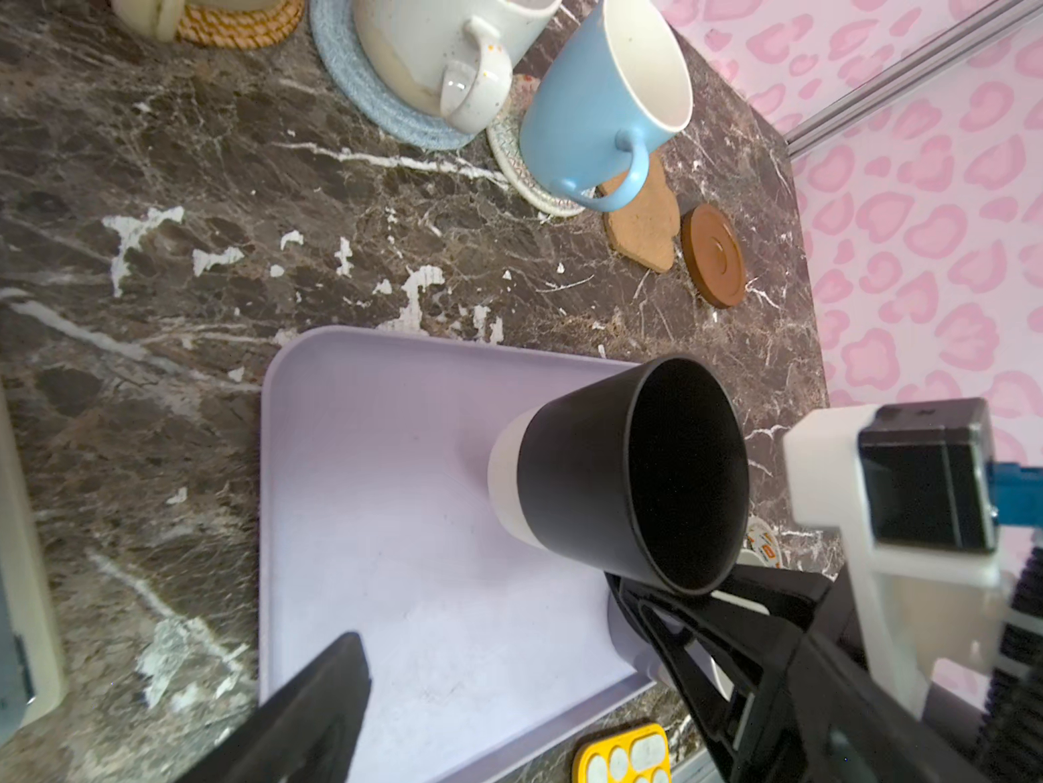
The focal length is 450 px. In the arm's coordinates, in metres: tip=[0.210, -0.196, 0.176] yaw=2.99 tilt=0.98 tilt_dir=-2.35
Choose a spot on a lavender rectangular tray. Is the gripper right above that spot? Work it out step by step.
Lavender rectangular tray: pixel (380, 431)
Where the gripper would land: (338, 595)
Gap right in the image ≈ 0.010 m
Gap up in the image ≈ 0.074 m
Image right, in the arm's axes = (cos(yaw), sin(yaw)) = (cos(2.99), sin(2.99)) = (-0.989, 0.151)
Image up, in the arm's axes = (-sin(yaw), cos(yaw)) = (-0.151, -0.989)
Move = gap right × image right + gap up × image up = 0.010 × (-0.989, 0.151) + 0.074 × (-0.151, -0.989) = (-0.021, -0.072) m
New position = tip + move = (0.210, -0.196) + (-0.021, -0.072) = (0.189, -0.268) m
Length of the move = √((-0.021)² + (-0.072)²) = 0.075 m
Lined up (within 0.02 m)? 0.075 ≥ 0.02, so no
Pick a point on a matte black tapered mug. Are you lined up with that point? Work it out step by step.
Matte black tapered mug: pixel (577, 480)
Where the gripper would land: (338, 595)
Gap right in the image ≈ 0.046 m
Gap up in the image ≈ 0.043 m
Image right, in the arm's axes = (cos(yaw), sin(yaw)) = (cos(2.99), sin(2.99)) = (-0.989, 0.151)
Image up, in the arm's axes = (-sin(yaw), cos(yaw)) = (-0.151, -0.989)
Move = gap right × image right + gap up × image up = 0.046 × (-0.989, 0.151) + 0.043 × (-0.151, -0.989) = (-0.052, -0.036) m
New position = tip + move = (0.210, -0.196) + (-0.052, -0.036) = (0.158, -0.232) m
Length of the move = √((-0.052)² + (-0.036)²) = 0.063 m
Lined up (within 0.02 m)? 0.063 ≥ 0.02, so no
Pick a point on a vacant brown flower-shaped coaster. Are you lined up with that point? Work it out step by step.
Vacant brown flower-shaped coaster: pixel (646, 223)
Where the gripper would land: (338, 595)
Gap right in the image ≈ 0.225 m
Gap up in the image ≈ 0.290 m
Image right, in the arm's axes = (cos(yaw), sin(yaw)) = (cos(2.99), sin(2.99)) = (-0.989, 0.151)
Image up, in the arm's axes = (-sin(yaw), cos(yaw)) = (-0.151, -0.989)
Move = gap right × image right + gap up × image up = 0.225 × (-0.989, 0.151) + 0.290 × (-0.151, -0.989) = (-0.266, -0.253) m
New position = tip + move = (0.210, -0.196) + (-0.266, -0.253) = (-0.056, -0.449) m
Length of the move = √((-0.266)² + (-0.253)²) = 0.367 m
Lined up (within 0.02 m)? 0.367 ≥ 0.02, so no
